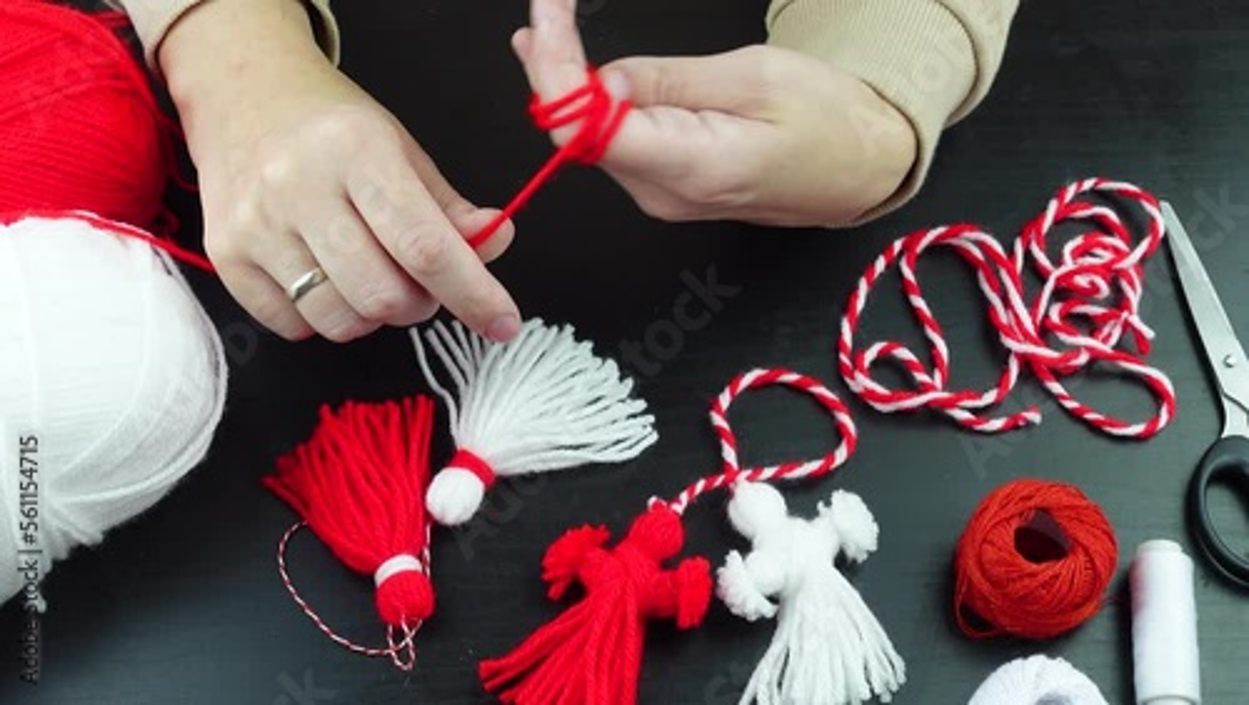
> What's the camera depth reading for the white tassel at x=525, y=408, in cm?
about 101.7 cm
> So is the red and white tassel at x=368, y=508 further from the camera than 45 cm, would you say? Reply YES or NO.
YES
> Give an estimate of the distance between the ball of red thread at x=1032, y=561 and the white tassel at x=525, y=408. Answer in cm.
about 23.0 cm
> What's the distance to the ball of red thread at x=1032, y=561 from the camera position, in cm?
about 99.3 cm
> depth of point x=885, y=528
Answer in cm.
about 101.4 cm
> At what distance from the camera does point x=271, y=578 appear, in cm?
about 99.5 cm
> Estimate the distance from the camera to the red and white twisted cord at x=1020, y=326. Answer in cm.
about 105.1 cm
